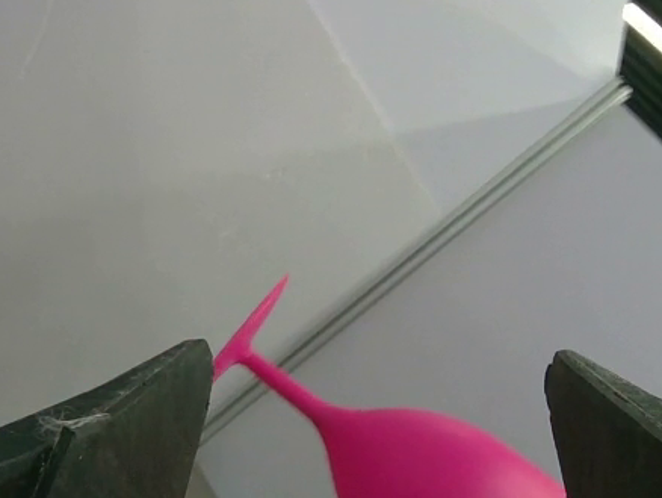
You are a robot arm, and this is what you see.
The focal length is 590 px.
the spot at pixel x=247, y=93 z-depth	490 millimetres
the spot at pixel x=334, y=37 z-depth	499 millimetres
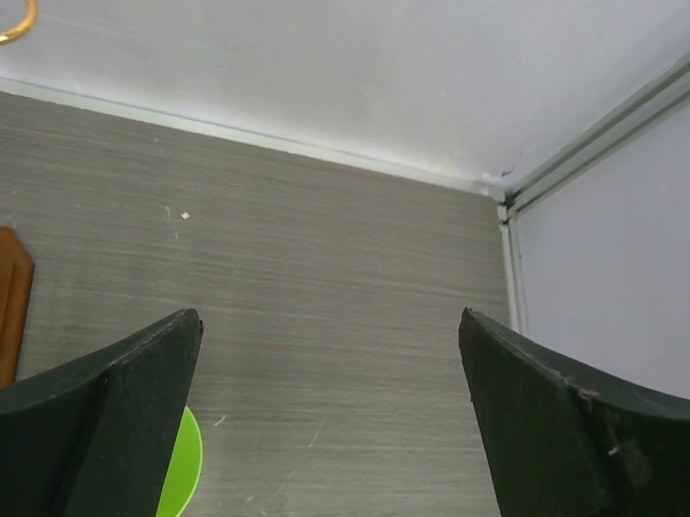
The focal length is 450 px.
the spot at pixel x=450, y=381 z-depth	495 millimetres
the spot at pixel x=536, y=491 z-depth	94 millimetres
